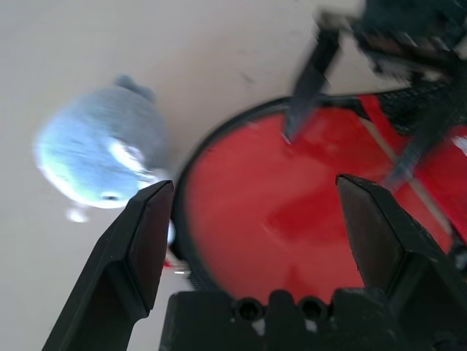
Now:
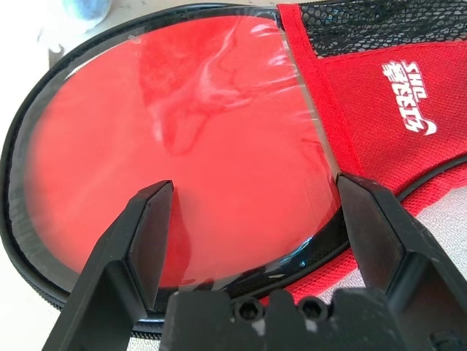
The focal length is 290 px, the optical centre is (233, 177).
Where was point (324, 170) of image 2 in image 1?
hidden
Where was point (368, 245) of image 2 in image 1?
on the gripper
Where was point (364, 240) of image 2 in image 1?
on the gripper
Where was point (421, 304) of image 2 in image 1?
on the gripper
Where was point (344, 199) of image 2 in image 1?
on the gripper
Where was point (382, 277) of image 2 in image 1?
on the gripper
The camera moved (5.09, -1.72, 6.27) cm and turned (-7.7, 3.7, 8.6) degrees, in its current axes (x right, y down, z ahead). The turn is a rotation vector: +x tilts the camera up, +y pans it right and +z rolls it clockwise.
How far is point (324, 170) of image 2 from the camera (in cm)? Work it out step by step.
Match in image 1: hidden, so can't triangulate
Depth ≈ 13.2 cm
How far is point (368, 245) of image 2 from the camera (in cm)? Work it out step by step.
Match in image 1: it moves with the camera, so can't triangulate
Depth ≈ 9.5 cm
